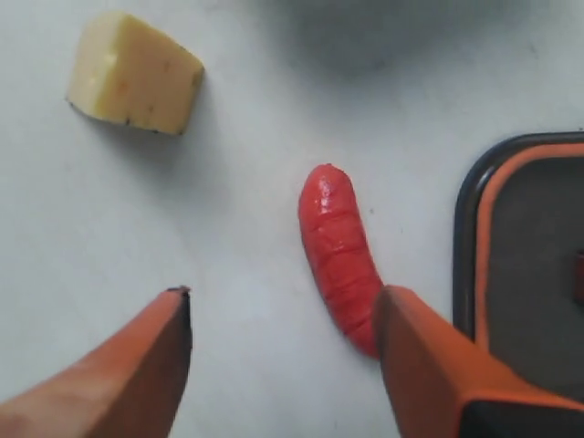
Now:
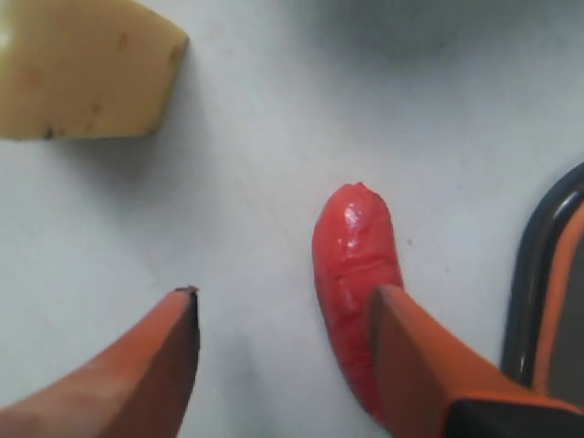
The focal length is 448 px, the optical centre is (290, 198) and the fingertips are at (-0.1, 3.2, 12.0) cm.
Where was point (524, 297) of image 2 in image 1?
[462, 249]
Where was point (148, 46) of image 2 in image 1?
[180, 70]
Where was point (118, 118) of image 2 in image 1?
[162, 117]
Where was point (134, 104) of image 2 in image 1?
[171, 110]
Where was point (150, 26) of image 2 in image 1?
[181, 57]
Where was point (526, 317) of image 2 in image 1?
[464, 266]
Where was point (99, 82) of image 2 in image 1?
[154, 91]
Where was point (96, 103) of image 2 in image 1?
[151, 105]
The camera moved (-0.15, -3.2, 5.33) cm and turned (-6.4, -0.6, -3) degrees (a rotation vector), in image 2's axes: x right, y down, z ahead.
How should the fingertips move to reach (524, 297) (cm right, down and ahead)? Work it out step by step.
Same point in image 1: (462, 249)
Lens distortion: small
Without the rotation = (462, 249) rotated by (6.4, 0.6, 3) degrees = (464, 208)
Shift in y = 208 − 297 = -89 px
Pixels from centre = 208 − 198 = 10 px
Depth = (focal length × move down − pixels from centre × move ahead) ÷ shift = (448 × (-3.2) − 10 × 5.33) ÷ (-89) = (-1433.6 − 53.3) ÷ (-89) = -1486.9 ÷ (-89) = 16.7 cm
Right of the camera ≈ 8.6 cm
Down from the camera ≈ 3.6 cm
Offset = (right, down, depth) − fingertips = (8.6, 3.6, 16.7) − (-0.1, 3.2, 12.0) = (8.7, 0.4, 4.7) cm
Between the fingers? no
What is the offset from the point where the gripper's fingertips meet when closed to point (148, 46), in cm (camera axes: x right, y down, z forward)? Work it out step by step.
Same point in image 1: (180, 70)
Lens distortion: small
Without the rotation = (180, 70) rotated by (6.4, 0.6, 3) degrees = (189, 8)
Shift in x = 189 − 148 = 41 px
Pixels from centre = 189 − 290 = -101 px
Depth = (focal length × move right − pixels from centre × move ahead) ÷ shift = (448 × (-0.15) − (-101) × 5.33) ÷ 41 = (-67.2 − (-538.33)) ÷ 41 = 471.13 ÷ 41 = 11.5 cm
Right of the camera = (x − centre x) × depth ÷ focal length = (148 − 290) × 11.5 ÷ 448 = -3.6 cm
Down from the camera = (y − centre y) × depth ÷ focal length = (46 − 198) × 11.5 ÷ 448 = -3.9 cm
Offset = (right, down, depth) − fingertips = (-3.6, -3.9, 11.5) − (-0.1, 3.2, 12.0) = (-3.5, -7.1, -0.5) cm
Between the fingers? no
